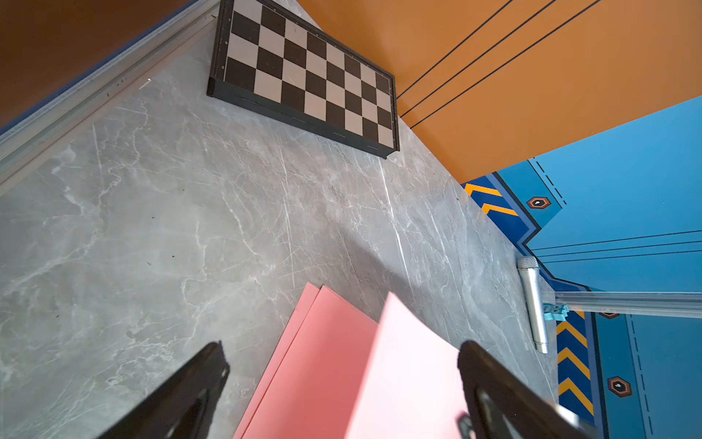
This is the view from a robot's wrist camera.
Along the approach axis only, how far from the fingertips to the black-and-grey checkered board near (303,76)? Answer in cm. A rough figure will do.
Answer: Approximately 35 cm
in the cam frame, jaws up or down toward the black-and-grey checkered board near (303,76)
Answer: Up
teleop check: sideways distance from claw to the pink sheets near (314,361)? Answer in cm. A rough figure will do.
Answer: Left 4 cm
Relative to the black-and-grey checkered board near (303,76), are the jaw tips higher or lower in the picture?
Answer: Lower
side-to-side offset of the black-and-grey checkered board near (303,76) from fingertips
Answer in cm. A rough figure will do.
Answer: Left 6 cm
